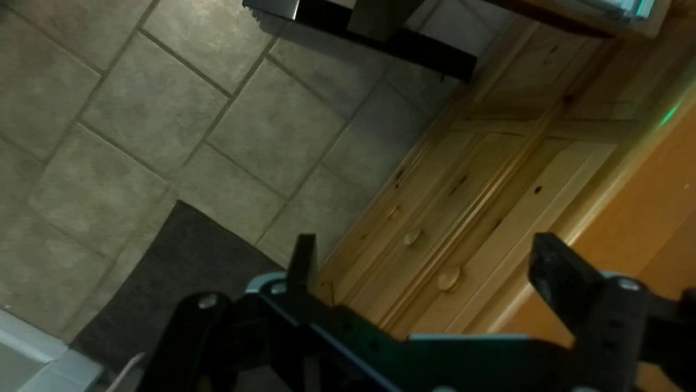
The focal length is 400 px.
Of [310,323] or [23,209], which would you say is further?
[23,209]

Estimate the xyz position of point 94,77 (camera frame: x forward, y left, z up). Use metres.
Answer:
(1.103, 0.707, 0.334)

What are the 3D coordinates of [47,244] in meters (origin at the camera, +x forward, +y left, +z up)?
(1.169, 0.886, -0.137)

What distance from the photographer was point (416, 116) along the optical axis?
1.201 m

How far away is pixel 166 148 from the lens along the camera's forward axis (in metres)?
1.148

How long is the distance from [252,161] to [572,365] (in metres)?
1.156

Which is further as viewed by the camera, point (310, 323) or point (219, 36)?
point (219, 36)

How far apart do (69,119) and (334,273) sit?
2.807 feet

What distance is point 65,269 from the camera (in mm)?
1185

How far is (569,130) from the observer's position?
592 mm

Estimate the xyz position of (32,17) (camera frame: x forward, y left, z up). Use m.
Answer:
(1.066, 0.847, 0.481)

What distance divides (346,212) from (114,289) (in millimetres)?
738

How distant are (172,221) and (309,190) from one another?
1.350 ft

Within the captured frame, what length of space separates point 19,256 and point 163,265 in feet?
1.369

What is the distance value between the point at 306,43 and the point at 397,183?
18.76 inches

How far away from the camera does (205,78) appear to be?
1.130 m

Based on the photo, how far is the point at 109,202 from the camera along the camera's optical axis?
1.160 meters

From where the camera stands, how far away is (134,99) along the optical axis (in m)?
1.121

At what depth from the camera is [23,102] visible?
109.7cm

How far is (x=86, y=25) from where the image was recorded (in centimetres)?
108.1
